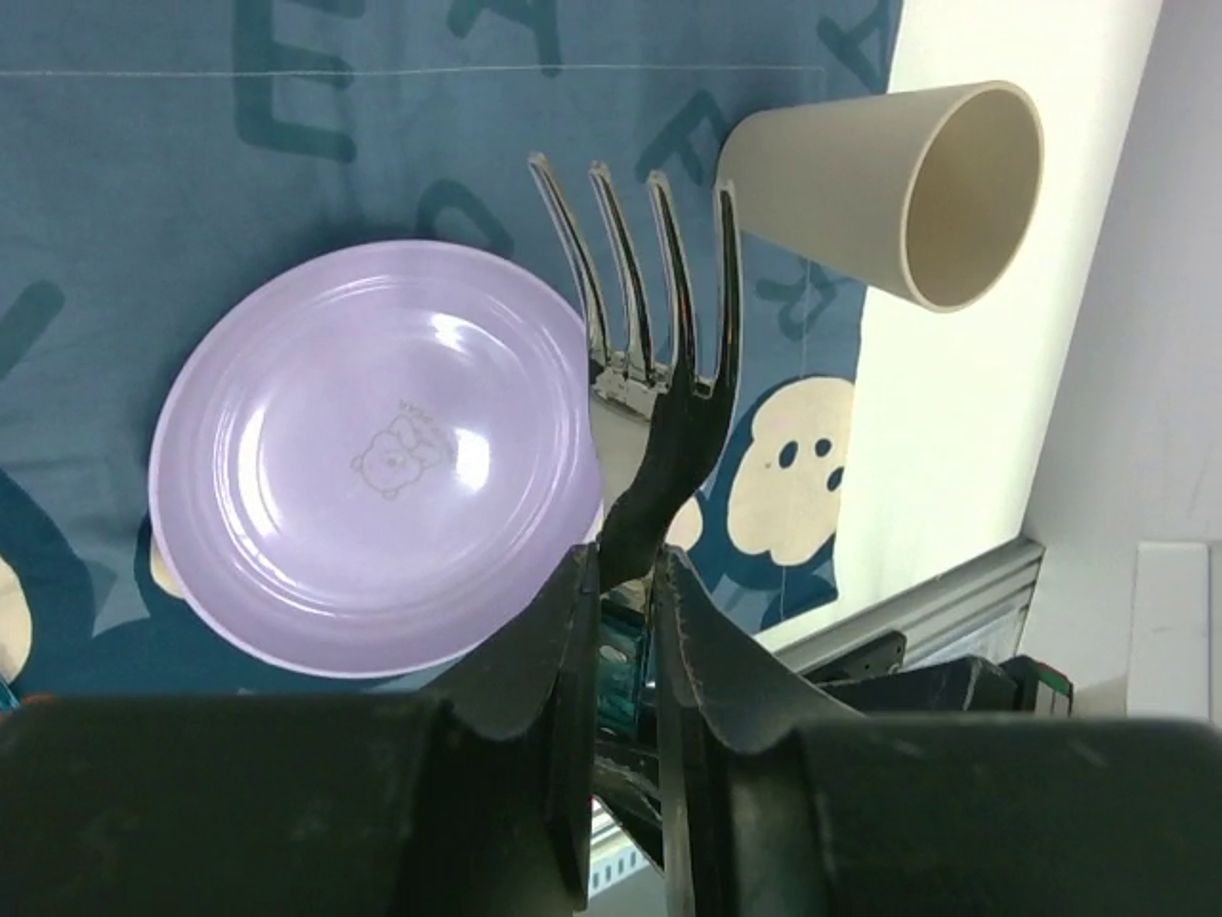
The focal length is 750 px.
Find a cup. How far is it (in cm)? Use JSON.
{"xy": [905, 191], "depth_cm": 27.1}
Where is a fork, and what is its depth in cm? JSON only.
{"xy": [659, 419], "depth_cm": 12.9}
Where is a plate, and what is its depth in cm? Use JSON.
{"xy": [375, 463], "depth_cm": 33.1}
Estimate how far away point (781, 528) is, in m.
0.509
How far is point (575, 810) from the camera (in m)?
0.086
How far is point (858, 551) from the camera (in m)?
0.573
